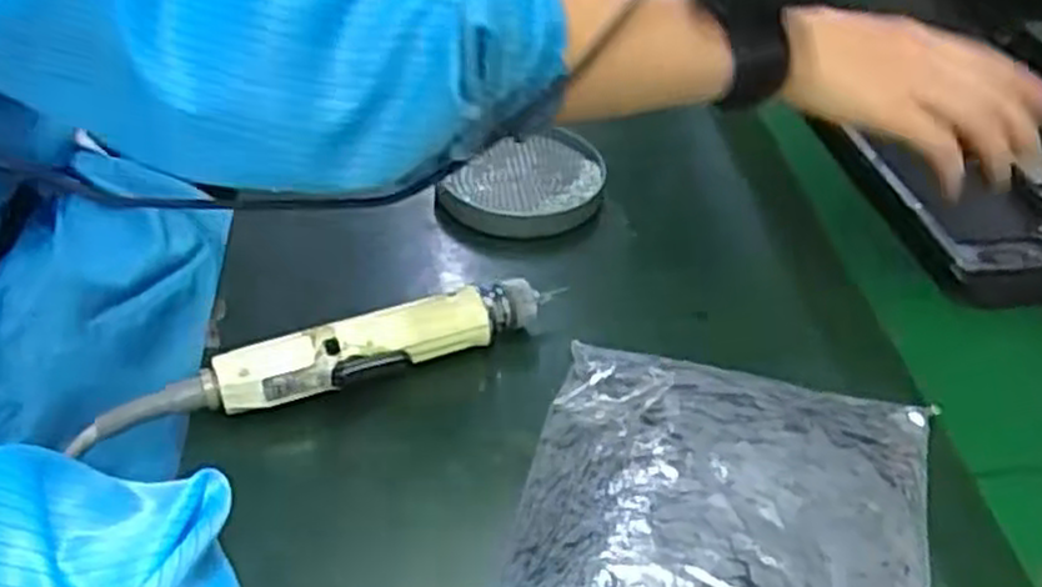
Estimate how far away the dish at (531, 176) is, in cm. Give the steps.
Opposite edges: (438, 204), (604, 161)
True size across the view ≈ 11.8 cm
Size in the image = sqrt((604 - 438)^2 + (204 - 161)^2) = 171 px
Focal length ≈ 910 px
Distance from the camera = focal length * true size / size in the image = 910 * 11.8 / 171 = 62.8 cm
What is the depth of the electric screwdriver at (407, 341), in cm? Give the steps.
Opposite edges: (216, 386), (563, 290)
True size across the view ≈ 19.1 cm
Size in the image = sqrt((563 - 216)^2 + (386 - 290)^2) = 360 px
Distance from the camera = focal length * true size / size in the image = 910 * 19.1 / 360 = 48.3 cm
